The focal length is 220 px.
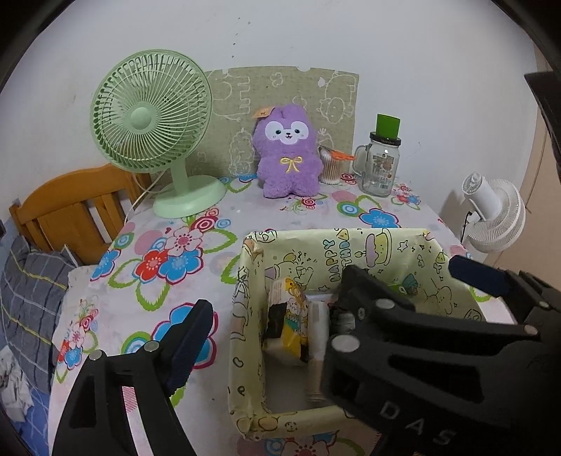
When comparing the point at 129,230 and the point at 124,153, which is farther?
the point at 129,230

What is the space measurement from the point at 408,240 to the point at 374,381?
0.191m

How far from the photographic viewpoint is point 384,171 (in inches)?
15.99

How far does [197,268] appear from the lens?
0.941ft

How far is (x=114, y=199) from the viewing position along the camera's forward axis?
0.491 metres

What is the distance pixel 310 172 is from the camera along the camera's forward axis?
41.5 centimetres

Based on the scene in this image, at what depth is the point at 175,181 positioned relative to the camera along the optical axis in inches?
15.68

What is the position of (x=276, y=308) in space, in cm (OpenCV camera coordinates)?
(-0.5, 5.3, 17.8)

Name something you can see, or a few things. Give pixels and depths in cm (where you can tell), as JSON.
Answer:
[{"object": "white roll", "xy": [317, 337], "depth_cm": 17.3}, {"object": "yellow cartoon-print box", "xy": [354, 242], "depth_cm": 19.6}, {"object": "purple plush toy", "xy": [288, 154], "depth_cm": 39.6}, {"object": "wooden chair", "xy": [70, 207]}, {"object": "green lid", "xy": [388, 126], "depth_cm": 35.3}, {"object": "yellow snack packet", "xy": [289, 326], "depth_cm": 16.4}]

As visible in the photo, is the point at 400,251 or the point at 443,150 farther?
the point at 443,150

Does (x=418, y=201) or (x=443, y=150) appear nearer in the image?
(x=418, y=201)

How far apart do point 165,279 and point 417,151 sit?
2.313 feet

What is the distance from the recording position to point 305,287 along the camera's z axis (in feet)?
0.737

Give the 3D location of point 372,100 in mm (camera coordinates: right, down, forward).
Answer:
(230, -369, 423)

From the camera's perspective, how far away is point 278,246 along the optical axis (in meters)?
0.192

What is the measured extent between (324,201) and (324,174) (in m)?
0.091

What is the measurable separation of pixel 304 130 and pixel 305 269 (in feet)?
1.072

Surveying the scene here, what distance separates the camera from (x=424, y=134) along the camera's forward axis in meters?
0.480
